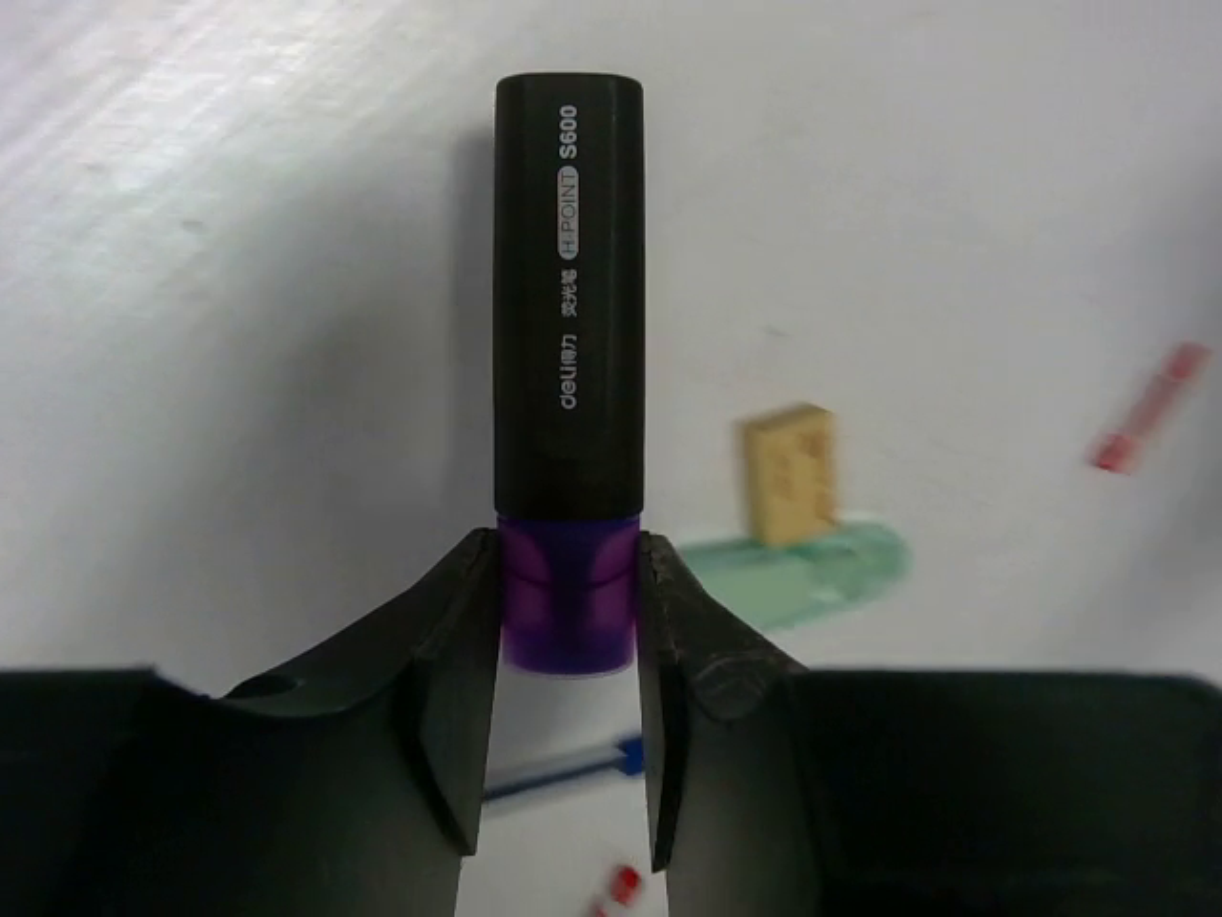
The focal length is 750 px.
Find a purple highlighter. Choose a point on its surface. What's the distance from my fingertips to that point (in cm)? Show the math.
Where the fingertips would meet: pixel (569, 550), depth ≈ 14.9 cm
Purple highlighter: pixel (569, 128), depth ≈ 11.9 cm
Forward = object depth − fingertip depth = 11.9 − 14.9 = -3.0 cm
Right of the fingertips ≈ 0.1 cm
Down from the fingertips ≈ -7.0 cm
Straight-line distance = √(forward² + right² + down²) = √((-3.0)² + 0.1² + (-7.0)²) = 7.6 cm
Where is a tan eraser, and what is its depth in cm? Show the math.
Pixel: (791, 472)
Edge pixels: (786, 410), (797, 542)
Span in the image = √((797 − 786)² + (542 − 410)²) = 132 px
True span ≈ 3.5 cm
Distance = focal length × true span ÷ span in the image = 750 × 3.5 ÷ 132 = 19.9 cm
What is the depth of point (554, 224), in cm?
12.2
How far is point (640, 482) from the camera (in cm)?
13.9
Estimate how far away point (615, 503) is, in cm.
13.4
